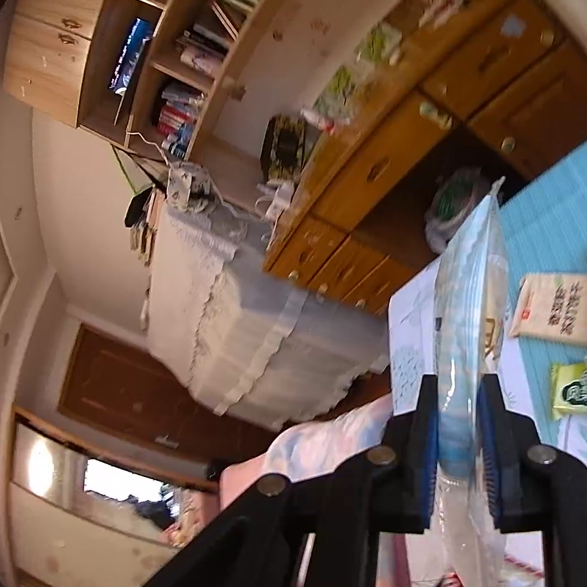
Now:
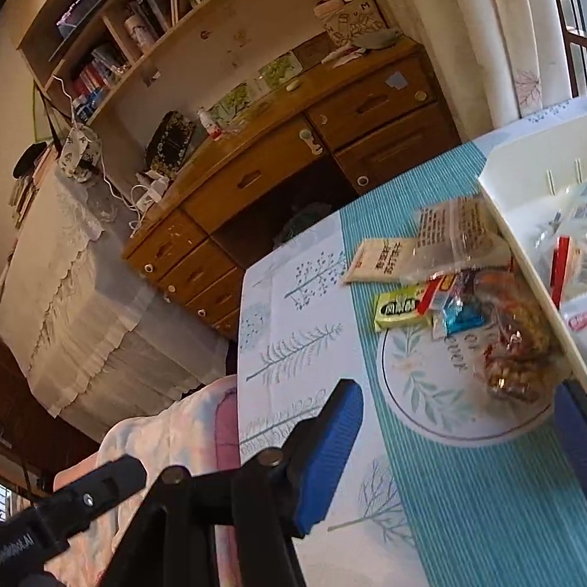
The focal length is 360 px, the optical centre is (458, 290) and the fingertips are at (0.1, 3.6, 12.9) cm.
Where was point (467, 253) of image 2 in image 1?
out of view
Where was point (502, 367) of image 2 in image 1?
out of view
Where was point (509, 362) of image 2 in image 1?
out of view
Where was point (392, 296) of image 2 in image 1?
[576, 373]
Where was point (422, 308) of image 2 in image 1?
out of view
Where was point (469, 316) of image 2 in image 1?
out of view
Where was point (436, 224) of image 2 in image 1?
out of view
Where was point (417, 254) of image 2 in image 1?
out of view
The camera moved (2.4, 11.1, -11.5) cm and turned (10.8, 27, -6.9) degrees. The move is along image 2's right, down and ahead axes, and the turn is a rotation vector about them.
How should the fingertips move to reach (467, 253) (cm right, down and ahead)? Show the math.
Match in image 1: out of view, so can't triangulate
Depth by eye ≈ 33.7 cm
Right of the camera = (x - centre x) × depth / focal length = (467 - 458) × 33.7 / 360 = 0.8 cm
Down from the camera = (y - centre y) × depth / focal length = (253 - 290) × 33.7 / 360 = -3.5 cm
From the fingertips = (right, down, depth) - fingertips = (0.8, -3.5, 33.7) - (0.1, 3.6, 12.9) = (0.7, -7.1, 20.8) cm
Would closing now pinch that exact spot? no
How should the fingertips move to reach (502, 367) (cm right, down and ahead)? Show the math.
Match in image 1: out of view, so can't triangulate
Depth by eye ≈ 27.3 cm
Right of the camera = (x - centre x) × depth / focal length = (502 - 458) × 27.3 / 360 = 3.3 cm
Down from the camera = (y - centre y) × depth / focal length = (367 - 290) × 27.3 / 360 = 5.8 cm
From the fingertips = (right, down, depth) - fingertips = (3.3, 5.8, 27.3) - (0.1, 3.6, 12.9) = (3.2, 2.2, 14.4) cm
Would closing now pinch that exact spot? no
